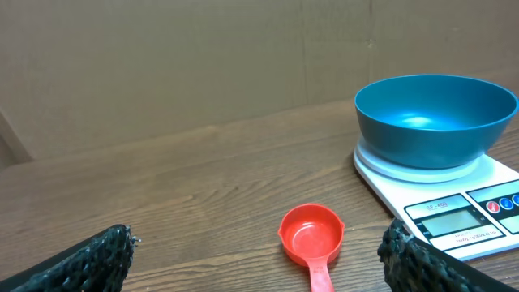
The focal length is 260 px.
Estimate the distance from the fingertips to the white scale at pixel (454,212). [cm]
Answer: It measures 26.7 cm.
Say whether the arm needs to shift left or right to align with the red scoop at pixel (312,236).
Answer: That's right.
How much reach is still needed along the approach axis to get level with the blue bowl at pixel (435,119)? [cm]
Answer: 28.9 cm or so.
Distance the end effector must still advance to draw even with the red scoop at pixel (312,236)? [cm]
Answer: Looks like 14.3 cm.
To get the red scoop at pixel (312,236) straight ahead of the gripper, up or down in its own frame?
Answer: You'd move down.
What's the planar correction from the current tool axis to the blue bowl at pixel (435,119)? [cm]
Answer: Go 25.4 cm right and 6.0 cm down.
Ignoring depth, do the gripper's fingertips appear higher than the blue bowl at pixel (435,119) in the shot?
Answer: No.
